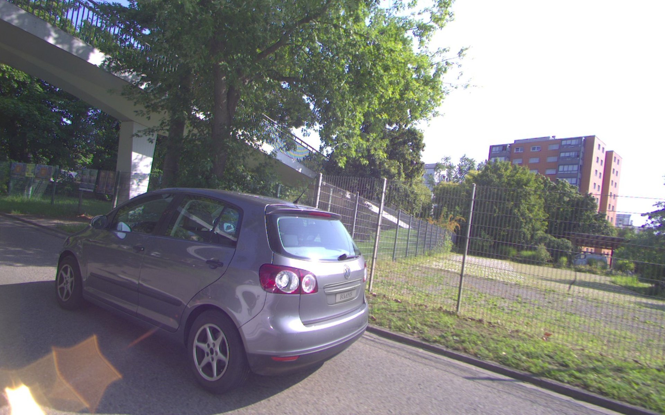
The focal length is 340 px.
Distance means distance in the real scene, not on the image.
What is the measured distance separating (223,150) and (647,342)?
30.4 ft

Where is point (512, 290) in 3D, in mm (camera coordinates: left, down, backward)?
(-5856, 2326, -11212)

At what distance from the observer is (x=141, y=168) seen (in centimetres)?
1311

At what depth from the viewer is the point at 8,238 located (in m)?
7.99

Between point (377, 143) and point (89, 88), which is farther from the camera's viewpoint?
point (89, 88)

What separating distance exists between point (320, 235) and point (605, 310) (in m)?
10.3

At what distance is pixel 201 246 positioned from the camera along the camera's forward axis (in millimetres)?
2913

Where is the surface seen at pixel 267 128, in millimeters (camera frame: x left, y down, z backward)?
(1805, -2327, -9306)

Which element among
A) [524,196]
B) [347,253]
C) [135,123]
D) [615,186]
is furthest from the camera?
[615,186]

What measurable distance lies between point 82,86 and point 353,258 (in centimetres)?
1240

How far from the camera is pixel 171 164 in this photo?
9.46 m

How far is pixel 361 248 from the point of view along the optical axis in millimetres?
3621

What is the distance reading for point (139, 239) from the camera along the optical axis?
3.35m

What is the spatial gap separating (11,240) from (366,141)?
882 centimetres

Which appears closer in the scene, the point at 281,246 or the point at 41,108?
the point at 281,246

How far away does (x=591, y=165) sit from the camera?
226 ft

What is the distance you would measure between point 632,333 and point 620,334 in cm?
57

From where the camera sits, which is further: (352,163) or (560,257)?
(560,257)

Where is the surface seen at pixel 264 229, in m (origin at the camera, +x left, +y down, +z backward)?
(0.77, 0.14, -3.82)

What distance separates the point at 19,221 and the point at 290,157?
443 inches

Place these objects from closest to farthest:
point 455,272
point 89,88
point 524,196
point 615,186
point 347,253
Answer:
point 347,253 → point 89,88 → point 455,272 → point 524,196 → point 615,186

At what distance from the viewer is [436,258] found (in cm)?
2196

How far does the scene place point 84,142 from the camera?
25286 millimetres
